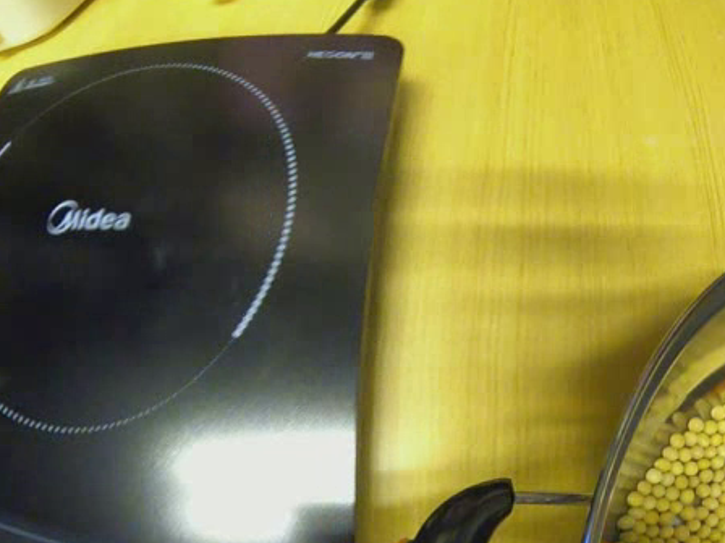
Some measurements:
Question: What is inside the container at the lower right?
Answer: Many small, round, pale yellow balls are in the container.

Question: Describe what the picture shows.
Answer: A black Midea induction cooktop sits on a yellowish wooden table, with part of a black handle and a pan-like container of small round yellow balls at the lower right.

Question: Please compare the table at column 536, row 230 and the cooktop at column 148, row 296 and say which is nearer to the camera.
Answer: cooktop

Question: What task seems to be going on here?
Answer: It looks like a cooking-related task, perhaps moving the pan-like container to or from the cooktop, though the picture alone doesn't make this certain.

